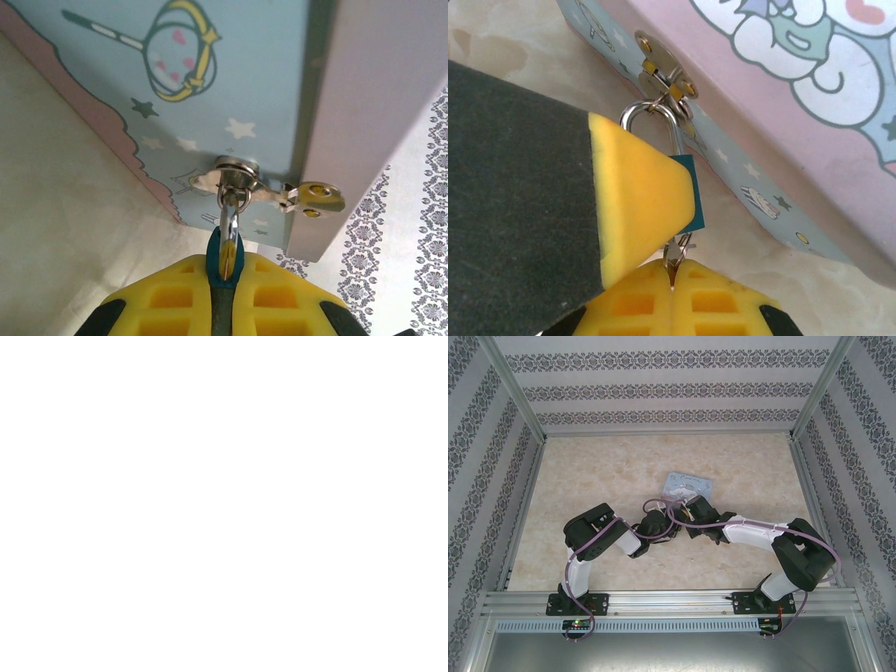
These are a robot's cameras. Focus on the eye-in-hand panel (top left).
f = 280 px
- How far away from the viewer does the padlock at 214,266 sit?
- 77 mm.
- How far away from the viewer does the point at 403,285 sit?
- 538 mm.
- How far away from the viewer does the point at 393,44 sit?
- 33 mm.
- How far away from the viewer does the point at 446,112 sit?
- 585 mm.
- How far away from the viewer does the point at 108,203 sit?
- 92 mm.
